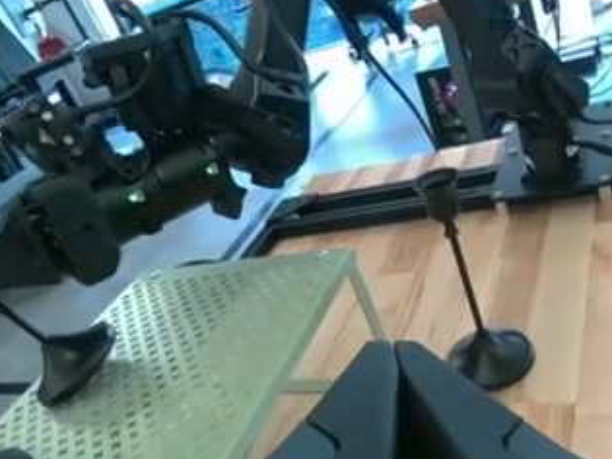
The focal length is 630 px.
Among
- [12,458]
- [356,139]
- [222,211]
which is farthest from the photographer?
[356,139]

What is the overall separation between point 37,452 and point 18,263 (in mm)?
123

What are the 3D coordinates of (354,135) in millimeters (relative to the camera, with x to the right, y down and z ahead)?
(289, -547, 3714)

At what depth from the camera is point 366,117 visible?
3.93 m

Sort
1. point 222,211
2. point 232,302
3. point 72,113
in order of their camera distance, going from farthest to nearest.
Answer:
1. point 222,211
2. point 232,302
3. point 72,113

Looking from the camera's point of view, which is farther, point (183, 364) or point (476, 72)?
point (476, 72)

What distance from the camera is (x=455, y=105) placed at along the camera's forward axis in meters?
2.61

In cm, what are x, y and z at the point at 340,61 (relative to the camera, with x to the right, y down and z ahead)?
(28.3, -132.0, 504.0)

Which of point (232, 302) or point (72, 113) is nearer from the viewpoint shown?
point (72, 113)

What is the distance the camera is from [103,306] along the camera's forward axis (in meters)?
3.17

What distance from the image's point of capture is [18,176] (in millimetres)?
3823

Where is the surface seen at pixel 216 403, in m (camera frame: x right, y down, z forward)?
(-0.053, 0.104, 0.374)

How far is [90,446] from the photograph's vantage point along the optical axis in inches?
15.34

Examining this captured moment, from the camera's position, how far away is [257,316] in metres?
0.45

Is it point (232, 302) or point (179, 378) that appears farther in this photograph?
point (232, 302)

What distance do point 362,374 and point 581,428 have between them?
0.40 metres

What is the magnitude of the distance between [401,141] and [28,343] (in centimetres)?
215.8

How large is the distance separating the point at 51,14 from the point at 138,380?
4877mm

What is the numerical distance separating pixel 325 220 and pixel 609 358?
0.44 m

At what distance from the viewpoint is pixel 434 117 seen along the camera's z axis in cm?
272.9

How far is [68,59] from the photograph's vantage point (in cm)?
430.9

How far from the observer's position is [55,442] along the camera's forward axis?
0.41 metres
